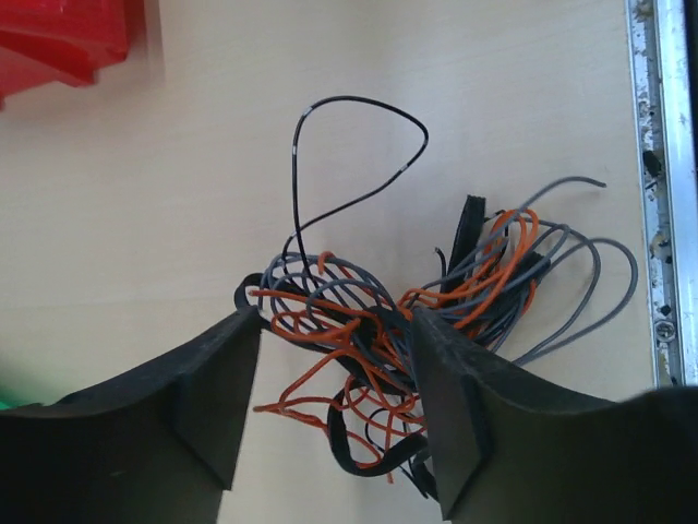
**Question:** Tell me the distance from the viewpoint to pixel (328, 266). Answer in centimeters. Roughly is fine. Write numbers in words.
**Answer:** Twenty-one centimetres.

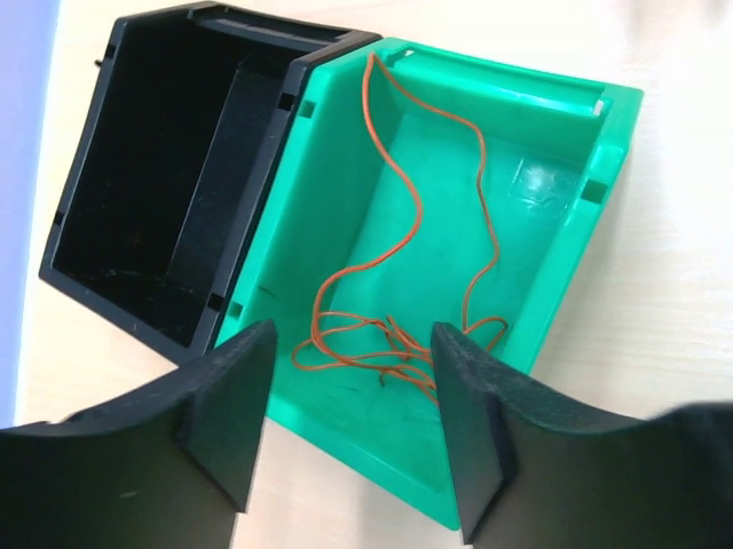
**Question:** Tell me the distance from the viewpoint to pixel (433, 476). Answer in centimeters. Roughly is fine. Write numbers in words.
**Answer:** Sixteen centimetres.

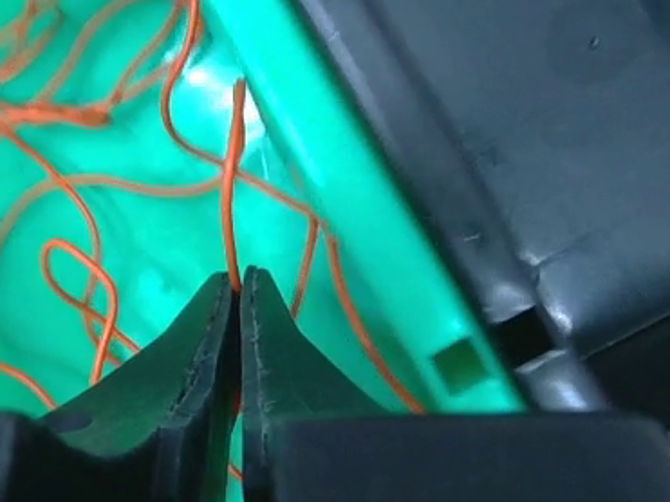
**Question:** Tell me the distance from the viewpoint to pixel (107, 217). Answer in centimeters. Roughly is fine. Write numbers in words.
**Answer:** Eighteen centimetres.

